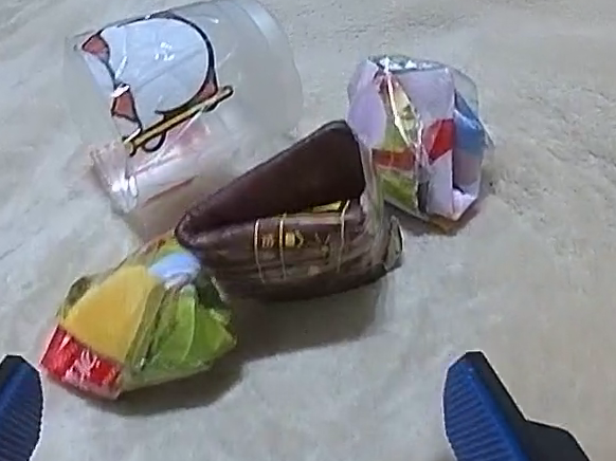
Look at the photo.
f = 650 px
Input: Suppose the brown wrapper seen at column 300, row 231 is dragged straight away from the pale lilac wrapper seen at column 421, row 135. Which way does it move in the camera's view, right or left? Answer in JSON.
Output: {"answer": "left"}
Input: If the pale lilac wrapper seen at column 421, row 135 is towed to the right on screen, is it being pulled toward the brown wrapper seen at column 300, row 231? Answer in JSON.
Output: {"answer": "no"}
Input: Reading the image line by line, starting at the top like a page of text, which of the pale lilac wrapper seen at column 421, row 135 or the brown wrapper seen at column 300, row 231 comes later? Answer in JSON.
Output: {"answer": "the brown wrapper"}
